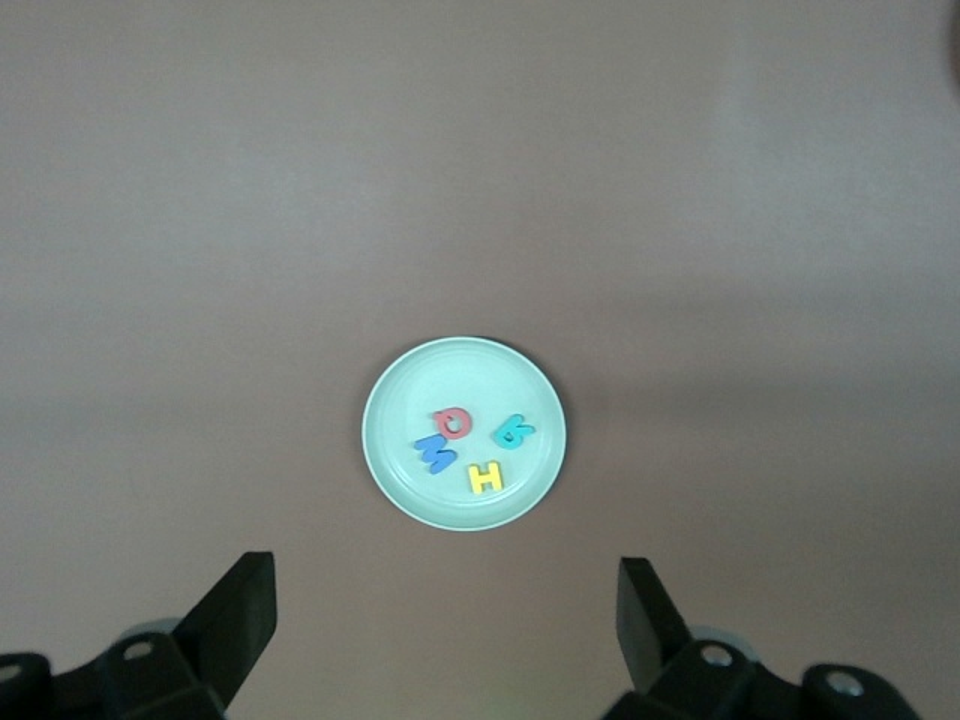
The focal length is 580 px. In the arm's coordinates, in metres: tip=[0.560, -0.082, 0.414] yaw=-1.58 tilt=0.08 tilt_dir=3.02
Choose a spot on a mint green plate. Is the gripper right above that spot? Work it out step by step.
Mint green plate: at (477, 375)
Where the gripper would land: (478, 357)
Offset right in the image: about -0.001 m
Offset up in the image: about -0.018 m
Image right, in the arm's axes = (cos(yaw), sin(yaw)) = (cos(-1.58), sin(-1.58)) = (-0.009, -1.000)
Image up, in the arm's axes = (-sin(yaw), cos(yaw)) = (1.000, -0.009)
Move = offset right * image right + offset up * image up = -0.001 * (-0.009, -1.000) + (-0.018) * (1.000, -0.009) = (-0.018, 0.001) m
New position = tip + move = (0.560, -0.082) + (-0.018, 0.001) = (0.542, -0.081) m
Distance to move = sqrt((-0.018)^2 + 0.001^2) = 0.018 m
Lined up (within 0.02 m)? 0.018 < 0.02, so yes
